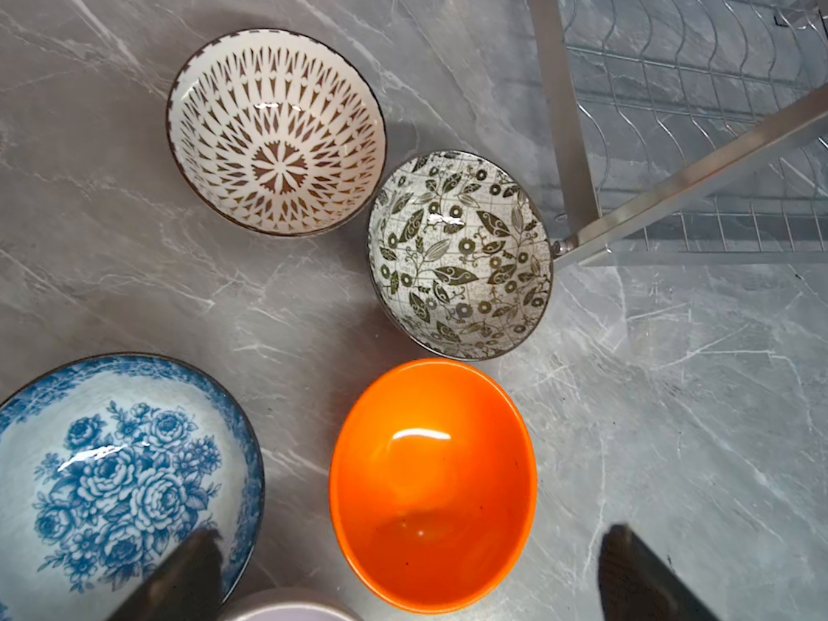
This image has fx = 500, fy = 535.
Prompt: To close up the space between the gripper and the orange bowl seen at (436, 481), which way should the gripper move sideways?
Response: right

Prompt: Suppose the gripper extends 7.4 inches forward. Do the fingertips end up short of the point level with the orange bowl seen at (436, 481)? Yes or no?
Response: no

